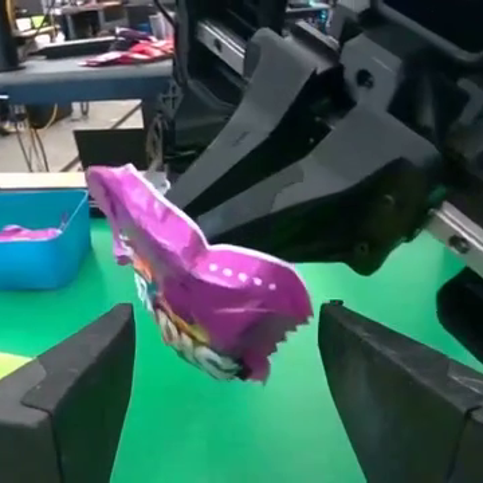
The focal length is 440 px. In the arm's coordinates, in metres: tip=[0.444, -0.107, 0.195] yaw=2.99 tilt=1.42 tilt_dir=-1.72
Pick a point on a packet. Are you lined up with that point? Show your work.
Packet: pixel (199, 295)
Where the gripper would land if it went straight down: (228, 321)
Offset right in the image ≈ -0.008 m
Offset up in the image ≈ -0.010 m, after correcting for the viewing angle (in raw pixels, the point is above the landing spot)
Image right, in the arm's axes = (cos(yaw), sin(yaw)) = (cos(2.99), sin(2.99)) = (-0.989, 0.151)
Image up, in the arm's axes = (-sin(yaw), cos(yaw)) = (-0.151, -0.989)
Move = offset right × image right + offset up × image up = -0.008 × (-0.989, 0.151) + (-0.010) × (-0.151, -0.989) = (0.009, 0.009) m
New position = tip + move = (0.444, -0.107) + (0.009, 0.009) = (0.453, -0.098) m
Distance to move = √(0.009² + 0.009²) = 0.013 m
Lined up (within 0.02 m)? 0.013 < 0.02, so yes
